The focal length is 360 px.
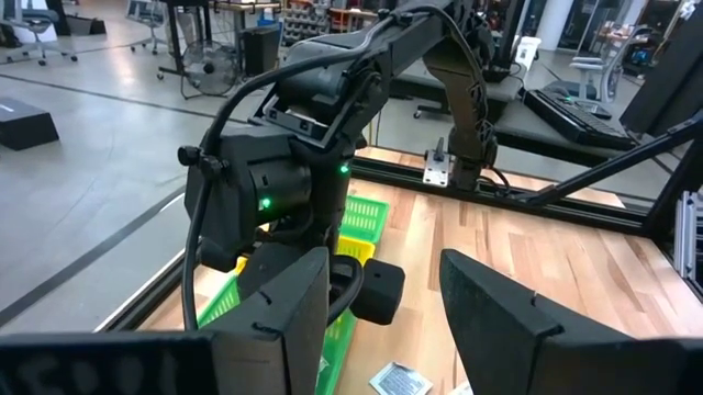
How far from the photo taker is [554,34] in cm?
430.3

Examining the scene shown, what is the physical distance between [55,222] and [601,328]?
238.3 cm

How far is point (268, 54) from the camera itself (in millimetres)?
3817

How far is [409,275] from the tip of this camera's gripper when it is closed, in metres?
0.440

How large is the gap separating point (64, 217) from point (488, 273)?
2.378 meters

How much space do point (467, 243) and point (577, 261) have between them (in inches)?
7.04

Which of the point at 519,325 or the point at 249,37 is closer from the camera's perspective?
the point at 519,325

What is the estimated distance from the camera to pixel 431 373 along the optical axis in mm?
398

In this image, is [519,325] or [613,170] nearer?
[519,325]

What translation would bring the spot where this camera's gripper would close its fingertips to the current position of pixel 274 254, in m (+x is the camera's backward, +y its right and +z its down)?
(-0.144, -0.067, 0.019)

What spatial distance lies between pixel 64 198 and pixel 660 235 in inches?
103.40

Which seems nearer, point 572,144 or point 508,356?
point 508,356

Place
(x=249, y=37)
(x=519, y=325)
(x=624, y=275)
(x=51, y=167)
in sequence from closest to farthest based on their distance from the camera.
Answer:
(x=519, y=325), (x=624, y=275), (x=51, y=167), (x=249, y=37)

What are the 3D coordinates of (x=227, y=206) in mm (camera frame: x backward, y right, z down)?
(-217, -77, 4)

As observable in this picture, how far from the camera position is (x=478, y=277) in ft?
0.277

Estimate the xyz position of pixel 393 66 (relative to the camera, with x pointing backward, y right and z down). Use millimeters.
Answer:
(-263, 29, -99)

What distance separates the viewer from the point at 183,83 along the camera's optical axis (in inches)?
148.89

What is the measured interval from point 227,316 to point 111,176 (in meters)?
2.683

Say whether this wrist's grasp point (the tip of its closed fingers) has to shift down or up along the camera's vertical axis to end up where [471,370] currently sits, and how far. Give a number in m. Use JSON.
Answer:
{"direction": "down", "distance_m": 0.021}

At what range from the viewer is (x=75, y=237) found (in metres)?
1.736

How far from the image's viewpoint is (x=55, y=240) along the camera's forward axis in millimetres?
1714

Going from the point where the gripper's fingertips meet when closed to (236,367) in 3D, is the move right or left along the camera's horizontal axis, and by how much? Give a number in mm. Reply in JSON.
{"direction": "left", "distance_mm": 24}

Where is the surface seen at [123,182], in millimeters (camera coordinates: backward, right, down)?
(-2200, -1438, -112)

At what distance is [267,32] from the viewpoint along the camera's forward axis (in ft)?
12.096

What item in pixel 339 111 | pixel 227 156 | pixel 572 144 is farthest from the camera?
pixel 572 144

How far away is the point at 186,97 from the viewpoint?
138.59 inches

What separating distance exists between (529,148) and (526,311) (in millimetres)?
991
